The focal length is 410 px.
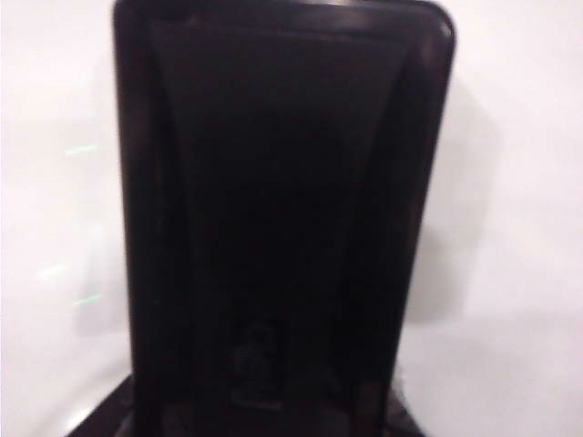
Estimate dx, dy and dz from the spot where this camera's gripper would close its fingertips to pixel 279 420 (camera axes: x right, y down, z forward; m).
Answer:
(0.005, -0.001, -0.020)

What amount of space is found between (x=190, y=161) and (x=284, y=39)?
0.088 feet

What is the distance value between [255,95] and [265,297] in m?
0.039

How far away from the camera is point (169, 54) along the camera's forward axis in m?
0.071

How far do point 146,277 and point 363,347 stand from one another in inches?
1.82

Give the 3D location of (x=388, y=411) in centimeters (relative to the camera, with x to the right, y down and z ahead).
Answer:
(1.9, 4.0, 8.7)

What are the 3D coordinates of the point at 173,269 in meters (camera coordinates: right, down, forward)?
(-0.025, 0.010, 0.082)

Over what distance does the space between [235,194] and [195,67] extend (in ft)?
0.076

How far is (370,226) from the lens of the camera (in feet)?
0.257

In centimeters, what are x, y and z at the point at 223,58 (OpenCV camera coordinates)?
(-1.3, -2.7, 7.1)

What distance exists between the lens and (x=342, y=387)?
8.8cm

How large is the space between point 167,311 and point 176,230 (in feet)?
0.058

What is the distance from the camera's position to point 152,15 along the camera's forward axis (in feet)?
0.226

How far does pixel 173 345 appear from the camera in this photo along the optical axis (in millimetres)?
86

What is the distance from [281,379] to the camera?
0.089 metres

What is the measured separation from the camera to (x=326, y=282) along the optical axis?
0.082 meters

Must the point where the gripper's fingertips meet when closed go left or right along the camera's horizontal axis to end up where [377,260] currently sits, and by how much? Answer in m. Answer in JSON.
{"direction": "right", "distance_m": 0.025}

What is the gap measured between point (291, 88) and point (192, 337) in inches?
2.10

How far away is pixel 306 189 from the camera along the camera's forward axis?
7.7 cm

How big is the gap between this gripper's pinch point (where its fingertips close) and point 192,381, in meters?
0.028

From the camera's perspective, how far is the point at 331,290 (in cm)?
8.3
